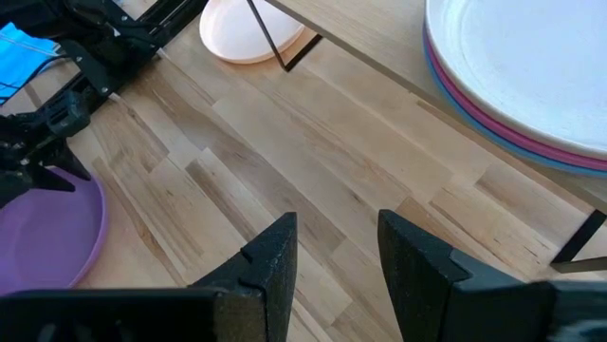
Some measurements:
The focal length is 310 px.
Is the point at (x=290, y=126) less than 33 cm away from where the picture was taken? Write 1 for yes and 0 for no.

0

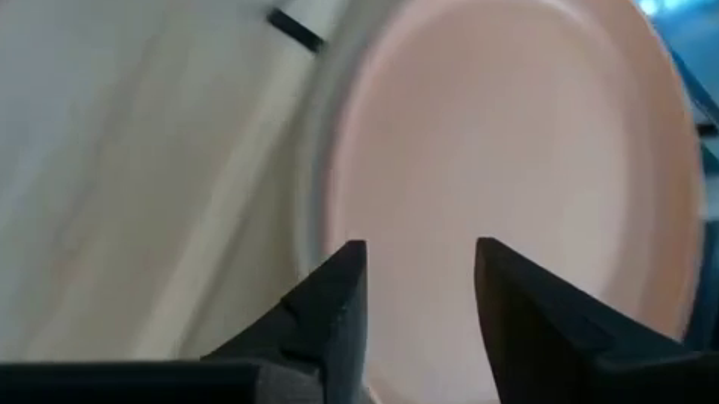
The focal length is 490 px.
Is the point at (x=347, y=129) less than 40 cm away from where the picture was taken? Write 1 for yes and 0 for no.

1

